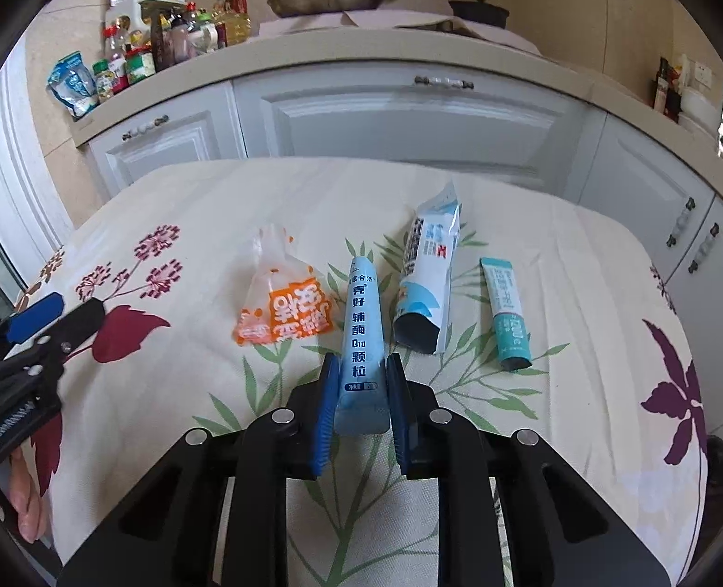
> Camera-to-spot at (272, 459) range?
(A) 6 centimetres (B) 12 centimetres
(A) 6 centimetres
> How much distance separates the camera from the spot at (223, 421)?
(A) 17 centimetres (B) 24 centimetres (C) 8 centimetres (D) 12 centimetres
(D) 12 centimetres
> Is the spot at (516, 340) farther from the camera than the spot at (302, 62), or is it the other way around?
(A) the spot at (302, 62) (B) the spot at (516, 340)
(A) the spot at (302, 62)
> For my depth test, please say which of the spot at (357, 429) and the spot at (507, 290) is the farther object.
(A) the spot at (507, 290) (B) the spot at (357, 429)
(A) the spot at (507, 290)
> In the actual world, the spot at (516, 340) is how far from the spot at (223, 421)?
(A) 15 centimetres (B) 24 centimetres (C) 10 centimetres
(A) 15 centimetres
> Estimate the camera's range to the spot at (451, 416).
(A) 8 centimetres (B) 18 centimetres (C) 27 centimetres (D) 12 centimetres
(A) 8 centimetres
